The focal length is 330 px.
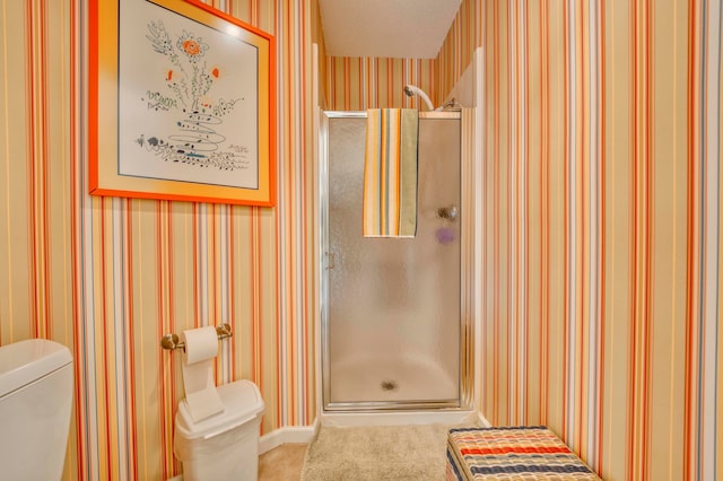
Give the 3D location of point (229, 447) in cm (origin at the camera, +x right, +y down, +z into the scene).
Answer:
(-49, 77, 121)

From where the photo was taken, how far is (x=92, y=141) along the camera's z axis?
1072 millimetres

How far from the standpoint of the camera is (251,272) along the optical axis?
148 centimetres

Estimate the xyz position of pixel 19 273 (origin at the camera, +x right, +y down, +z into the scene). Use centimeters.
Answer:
(-98, 10, 94)

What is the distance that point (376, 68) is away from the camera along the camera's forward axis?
2.56m

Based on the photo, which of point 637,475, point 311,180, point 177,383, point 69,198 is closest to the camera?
point 637,475

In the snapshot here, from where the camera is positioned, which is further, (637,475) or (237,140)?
(237,140)

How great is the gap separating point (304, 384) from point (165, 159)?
3.84ft

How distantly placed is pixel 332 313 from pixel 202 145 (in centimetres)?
103

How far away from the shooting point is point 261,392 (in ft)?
4.99

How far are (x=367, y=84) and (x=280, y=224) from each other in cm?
160

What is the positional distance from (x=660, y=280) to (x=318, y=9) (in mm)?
2115

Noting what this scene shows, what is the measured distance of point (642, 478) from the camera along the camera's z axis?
2.48ft

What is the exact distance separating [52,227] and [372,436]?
1559 millimetres

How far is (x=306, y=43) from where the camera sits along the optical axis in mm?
1561

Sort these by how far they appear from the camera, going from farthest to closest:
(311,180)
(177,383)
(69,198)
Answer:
(311,180), (177,383), (69,198)

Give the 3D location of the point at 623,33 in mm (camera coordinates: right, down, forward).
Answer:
(637, -505, 793)

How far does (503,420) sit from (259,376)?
1.12 m

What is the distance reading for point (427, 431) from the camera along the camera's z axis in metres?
1.66

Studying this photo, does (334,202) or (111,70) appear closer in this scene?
(111,70)

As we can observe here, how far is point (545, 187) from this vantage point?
113 centimetres

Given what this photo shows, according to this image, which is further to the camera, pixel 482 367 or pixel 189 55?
pixel 482 367

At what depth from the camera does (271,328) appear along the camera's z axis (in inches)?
60.5
